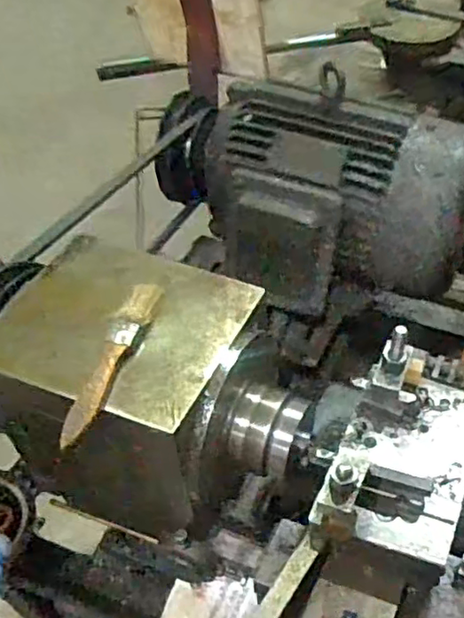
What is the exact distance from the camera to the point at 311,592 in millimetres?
450

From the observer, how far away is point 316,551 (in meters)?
0.456

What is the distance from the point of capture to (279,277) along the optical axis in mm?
719

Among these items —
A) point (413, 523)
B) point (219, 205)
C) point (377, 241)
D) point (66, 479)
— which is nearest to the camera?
point (413, 523)

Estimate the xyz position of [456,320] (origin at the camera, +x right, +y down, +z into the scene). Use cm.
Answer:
(33.2, 1.8, 88.6)

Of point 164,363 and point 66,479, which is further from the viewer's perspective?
point 66,479

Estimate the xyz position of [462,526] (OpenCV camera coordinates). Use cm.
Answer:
(20.5, 19.2, 49.6)

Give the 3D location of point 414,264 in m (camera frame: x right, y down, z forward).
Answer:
(0.204, -0.046, 0.684)

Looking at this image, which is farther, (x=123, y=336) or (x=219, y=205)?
(x=219, y=205)

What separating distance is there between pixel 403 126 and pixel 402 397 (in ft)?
1.067

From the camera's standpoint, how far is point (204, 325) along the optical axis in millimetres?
475

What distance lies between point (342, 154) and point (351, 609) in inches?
18.25

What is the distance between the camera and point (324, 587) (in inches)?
17.75

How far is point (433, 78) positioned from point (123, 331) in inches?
45.17

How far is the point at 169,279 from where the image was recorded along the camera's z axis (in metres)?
0.503

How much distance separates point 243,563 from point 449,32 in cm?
116.6

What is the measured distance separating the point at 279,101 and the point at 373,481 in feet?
1.492

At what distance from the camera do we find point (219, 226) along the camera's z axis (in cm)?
82.2

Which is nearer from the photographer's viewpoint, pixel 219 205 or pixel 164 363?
pixel 164 363

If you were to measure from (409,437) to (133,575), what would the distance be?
34.5cm

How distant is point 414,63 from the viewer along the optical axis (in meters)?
1.347

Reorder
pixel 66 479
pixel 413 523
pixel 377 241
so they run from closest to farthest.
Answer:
pixel 413 523
pixel 66 479
pixel 377 241

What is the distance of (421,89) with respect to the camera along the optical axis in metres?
1.370
